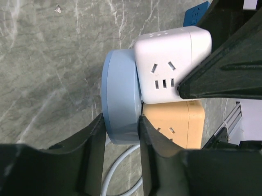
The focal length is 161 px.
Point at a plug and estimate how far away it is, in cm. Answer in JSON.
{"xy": [119, 102], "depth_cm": 12.6}
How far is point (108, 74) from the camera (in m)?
0.129
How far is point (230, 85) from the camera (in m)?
0.116
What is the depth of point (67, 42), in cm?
22.6
